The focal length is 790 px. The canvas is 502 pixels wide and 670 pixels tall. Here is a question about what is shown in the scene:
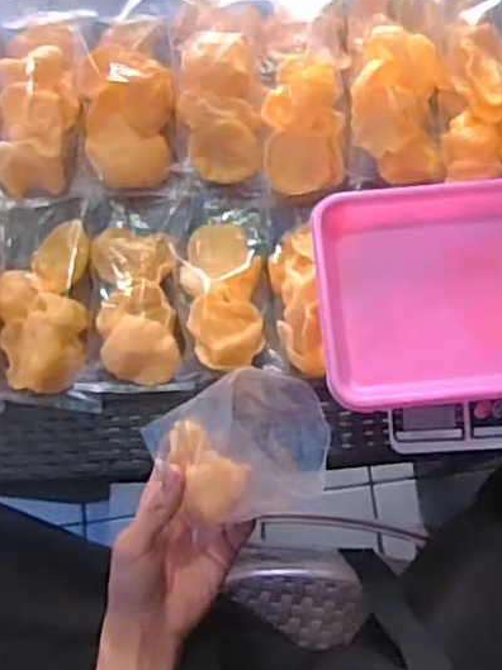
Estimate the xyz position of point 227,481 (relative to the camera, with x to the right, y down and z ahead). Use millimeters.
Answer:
(-15, 98, 524)

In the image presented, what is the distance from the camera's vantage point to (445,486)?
3.585 feet

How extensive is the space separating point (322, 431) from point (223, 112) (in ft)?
1.187

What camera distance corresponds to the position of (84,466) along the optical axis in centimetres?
71.0

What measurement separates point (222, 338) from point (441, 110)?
0.945ft

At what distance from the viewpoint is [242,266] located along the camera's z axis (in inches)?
26.94

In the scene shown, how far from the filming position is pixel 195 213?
728 mm

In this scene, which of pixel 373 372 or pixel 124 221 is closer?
pixel 373 372

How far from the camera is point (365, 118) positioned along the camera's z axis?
2.277ft

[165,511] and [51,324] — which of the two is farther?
[51,324]

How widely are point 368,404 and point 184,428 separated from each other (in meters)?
0.172

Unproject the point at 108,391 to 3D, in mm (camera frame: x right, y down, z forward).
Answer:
(-122, 49, 684)

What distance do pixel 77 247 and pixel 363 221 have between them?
9.83 inches

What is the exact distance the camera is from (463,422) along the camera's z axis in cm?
65.7

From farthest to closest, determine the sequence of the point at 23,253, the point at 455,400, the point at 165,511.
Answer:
1. the point at 23,253
2. the point at 455,400
3. the point at 165,511

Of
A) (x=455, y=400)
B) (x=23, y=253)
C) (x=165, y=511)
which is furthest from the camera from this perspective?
(x=23, y=253)

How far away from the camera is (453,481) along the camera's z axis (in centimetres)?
109.0

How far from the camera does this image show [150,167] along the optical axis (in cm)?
72.2

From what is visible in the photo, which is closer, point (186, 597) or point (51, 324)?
point (186, 597)

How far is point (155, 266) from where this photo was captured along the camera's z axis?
69.4cm

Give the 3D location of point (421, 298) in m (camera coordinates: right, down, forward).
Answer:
(0.147, -0.032, 0.668)

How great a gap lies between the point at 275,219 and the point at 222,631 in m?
0.355

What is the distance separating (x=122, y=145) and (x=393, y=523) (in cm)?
66.4
